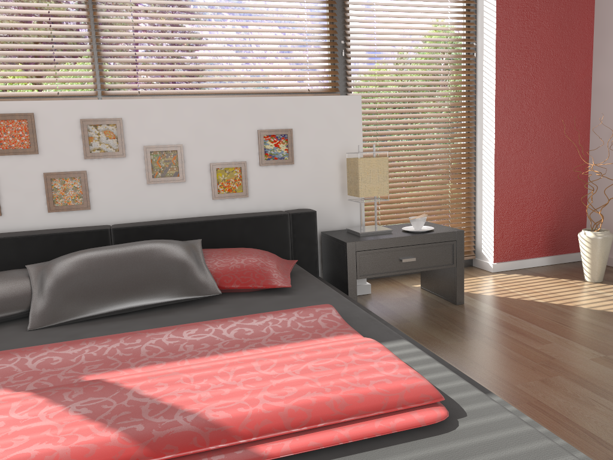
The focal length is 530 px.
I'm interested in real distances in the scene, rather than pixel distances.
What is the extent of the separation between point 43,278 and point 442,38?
2882mm

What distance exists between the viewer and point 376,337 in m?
1.69

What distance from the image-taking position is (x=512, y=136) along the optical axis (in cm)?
358

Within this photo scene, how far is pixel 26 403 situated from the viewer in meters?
1.23

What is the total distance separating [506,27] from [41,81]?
283 centimetres

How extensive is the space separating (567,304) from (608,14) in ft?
6.68

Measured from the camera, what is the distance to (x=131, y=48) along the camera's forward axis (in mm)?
2949

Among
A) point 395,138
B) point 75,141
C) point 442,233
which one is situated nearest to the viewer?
point 75,141

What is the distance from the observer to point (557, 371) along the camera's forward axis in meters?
2.09

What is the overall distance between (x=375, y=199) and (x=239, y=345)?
62.9 inches

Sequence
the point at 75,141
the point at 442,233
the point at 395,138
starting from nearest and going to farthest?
1. the point at 75,141
2. the point at 442,233
3. the point at 395,138

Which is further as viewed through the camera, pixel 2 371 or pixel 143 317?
pixel 143 317

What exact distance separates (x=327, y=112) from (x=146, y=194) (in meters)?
1.11

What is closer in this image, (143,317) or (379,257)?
(143,317)

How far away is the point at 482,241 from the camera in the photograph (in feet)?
12.4

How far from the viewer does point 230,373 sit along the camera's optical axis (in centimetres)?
135

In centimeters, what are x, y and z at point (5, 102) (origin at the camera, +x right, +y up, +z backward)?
(-146, 61, -256)

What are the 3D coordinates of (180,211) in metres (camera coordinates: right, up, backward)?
(-0.69, 0.10, -2.89)

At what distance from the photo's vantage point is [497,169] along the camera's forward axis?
358cm

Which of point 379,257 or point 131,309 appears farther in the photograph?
point 379,257

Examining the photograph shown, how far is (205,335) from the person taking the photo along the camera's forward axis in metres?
1.68

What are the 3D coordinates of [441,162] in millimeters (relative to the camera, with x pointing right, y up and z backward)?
(928, 467, -3648)

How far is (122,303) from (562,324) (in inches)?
80.6
